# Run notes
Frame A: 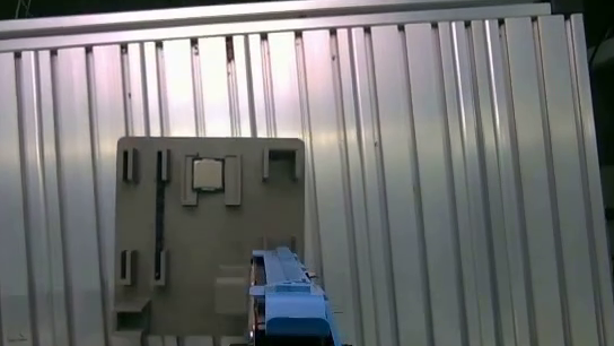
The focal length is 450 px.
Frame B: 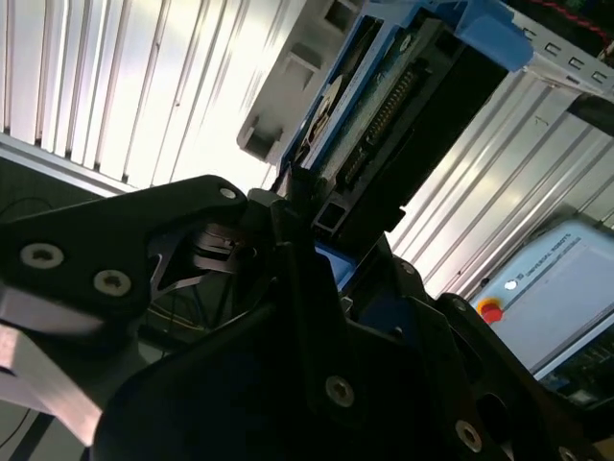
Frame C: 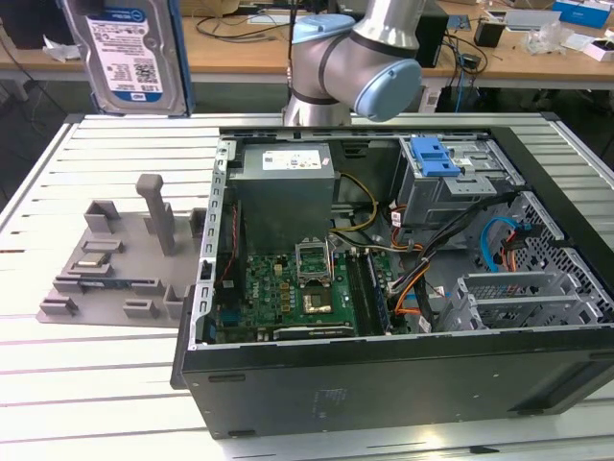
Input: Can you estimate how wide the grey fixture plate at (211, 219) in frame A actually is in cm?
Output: 20.5 cm
